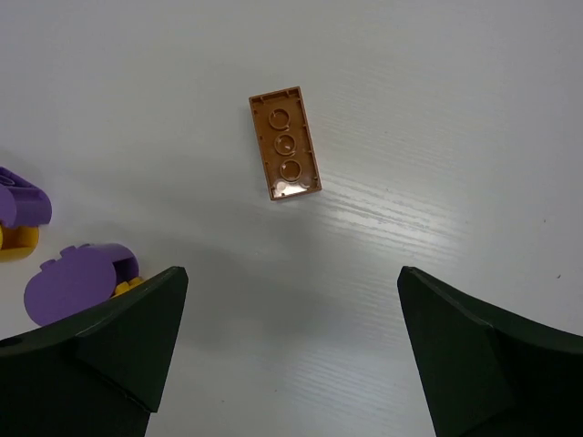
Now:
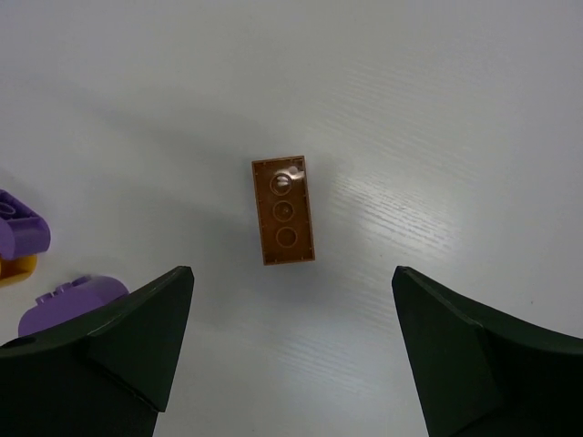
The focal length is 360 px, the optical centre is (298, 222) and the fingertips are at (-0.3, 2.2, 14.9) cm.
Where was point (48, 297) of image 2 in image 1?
[52, 262]
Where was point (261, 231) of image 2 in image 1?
[265, 167]
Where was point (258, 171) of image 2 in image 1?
[256, 107]
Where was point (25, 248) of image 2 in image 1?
[26, 219]
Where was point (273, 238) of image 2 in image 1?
[278, 173]
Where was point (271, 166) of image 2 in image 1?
[269, 100]
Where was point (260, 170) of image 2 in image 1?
[257, 106]
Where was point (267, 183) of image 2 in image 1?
[266, 118]
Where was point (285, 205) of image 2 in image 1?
[286, 138]
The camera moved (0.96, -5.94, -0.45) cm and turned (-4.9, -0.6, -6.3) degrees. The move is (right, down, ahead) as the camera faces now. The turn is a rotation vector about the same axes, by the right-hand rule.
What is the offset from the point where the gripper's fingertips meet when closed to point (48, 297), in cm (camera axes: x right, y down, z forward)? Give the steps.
In image 1: (52, 262)
Lens distortion: small
Corrected for the turn = (52, 262) rotated by (4.9, 0.6, 6.3) degrees = (57, 204)
Disparity in y = 204 - 297 = -93 px
Pixels from centre = 204 - 222 = -18 px
Depth = (focal length * move down - pixels from centre * move ahead) / disparity = (360 * (-5.94) - (-18) * (-0.45)) / (-93) = (-2138.4 - 8.1) / (-93) = -2146.5 / (-93) = 23.1 cm
Right of the camera ≈ -16.3 cm
Down from the camera ≈ 4.8 cm
Offset = (right, down, depth) - fingertips = (-16.3, 4.8, 23.1) - (-0.3, 2.2, 14.9) = (-16.0, 2.6, 8.2) cm
Between the fingers? no
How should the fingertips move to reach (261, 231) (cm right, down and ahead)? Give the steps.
In image 1: (265, 167)
Lens distortion: small
Corrected for the turn = (265, 167) rotated by (4.9, 0.6, 6.3) degrees = (276, 132)
Disparity in y = 132 - 231 = -99 px
Pixels from centre = 132 - 222 = -90 px
Depth = (focal length * move down - pixels from centre * move ahead) / disparity = (360 * (-5.94) - (-90) * (-0.45)) / (-99) = (-2138.4 - 40.5) / (-99) = -2178.9 / (-99) = 22.0 cm
Right of the camera = (x - centre x) * depth / focal length = (261 - 298) * 22.0 / 360 = -2.3 cm
Down from the camera = (y - centre y) * depth / focal length = (231 - 222) * 22.0 / 360 = 0.6 cm
Offset = (right, down, depth) - fingertips = (-2.3, 0.6, 22.0) - (-0.3, 2.2, 14.9) = (-2.0, -1.6, 7.1) cm
Between the fingers? no
